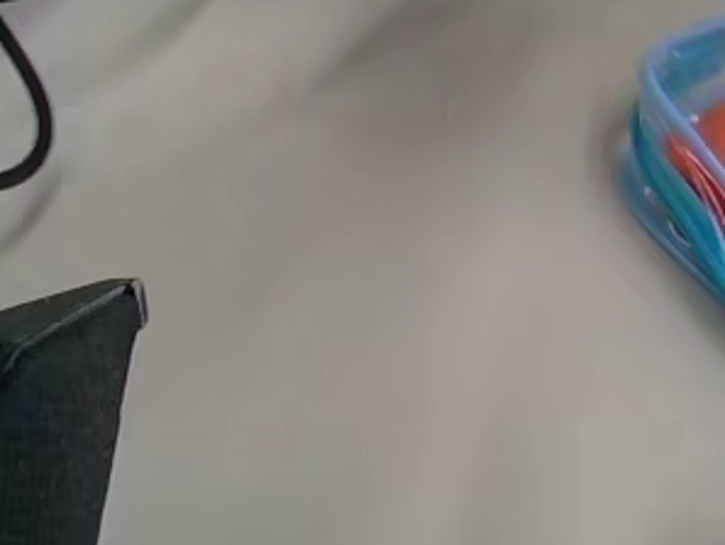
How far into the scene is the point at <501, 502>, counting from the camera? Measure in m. From the viewpoint of this photo, the point at <501, 502> is 0.249 m away.
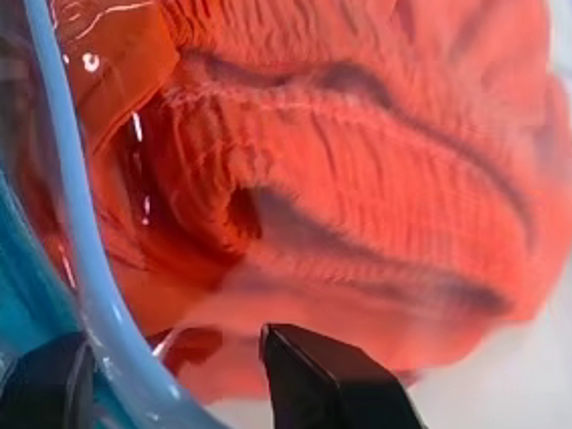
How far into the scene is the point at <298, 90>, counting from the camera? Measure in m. From the viewpoint of this photo, the point at <298, 90> is 0.135 m away.
